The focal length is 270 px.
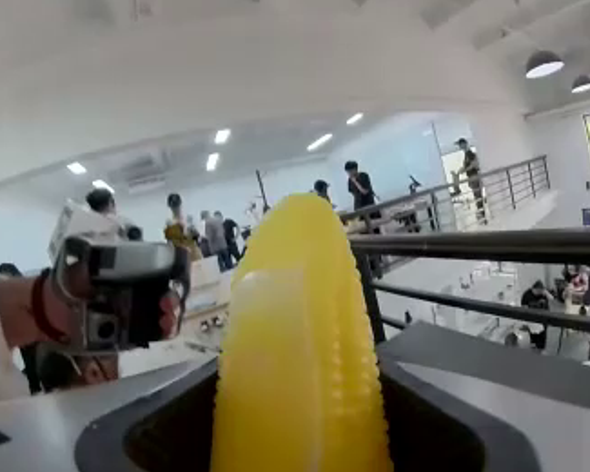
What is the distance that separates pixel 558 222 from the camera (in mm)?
4538

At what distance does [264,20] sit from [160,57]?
1.174 metres

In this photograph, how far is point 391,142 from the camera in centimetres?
525.3

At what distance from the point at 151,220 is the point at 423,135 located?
20.537 ft

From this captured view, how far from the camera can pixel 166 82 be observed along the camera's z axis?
7.324 feet

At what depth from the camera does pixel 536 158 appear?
442.1cm

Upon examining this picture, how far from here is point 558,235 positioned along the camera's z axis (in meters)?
0.484

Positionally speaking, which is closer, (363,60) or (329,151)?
(363,60)

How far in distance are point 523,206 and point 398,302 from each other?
150.76 inches

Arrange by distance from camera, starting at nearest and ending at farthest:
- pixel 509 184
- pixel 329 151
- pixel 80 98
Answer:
pixel 80 98, pixel 509 184, pixel 329 151

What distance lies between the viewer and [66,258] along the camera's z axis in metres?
0.220

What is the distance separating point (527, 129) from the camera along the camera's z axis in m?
4.581

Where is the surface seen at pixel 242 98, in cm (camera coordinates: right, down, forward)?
(-52.2, -134.3, 251.4)

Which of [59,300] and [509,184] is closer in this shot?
[59,300]

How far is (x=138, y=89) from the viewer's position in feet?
7.035

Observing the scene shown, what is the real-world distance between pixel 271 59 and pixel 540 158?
18.511 ft

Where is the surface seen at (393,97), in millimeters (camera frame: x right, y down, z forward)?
(1239, -1768, 3157)

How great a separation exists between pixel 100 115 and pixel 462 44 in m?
5.230

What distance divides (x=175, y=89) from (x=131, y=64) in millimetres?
492

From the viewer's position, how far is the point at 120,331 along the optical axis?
0.249m

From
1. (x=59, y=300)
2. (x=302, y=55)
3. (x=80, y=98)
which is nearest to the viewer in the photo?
(x=59, y=300)

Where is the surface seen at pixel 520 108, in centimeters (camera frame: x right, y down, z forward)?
(443.1, -252.6, 419.5)

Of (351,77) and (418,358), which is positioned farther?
(351,77)
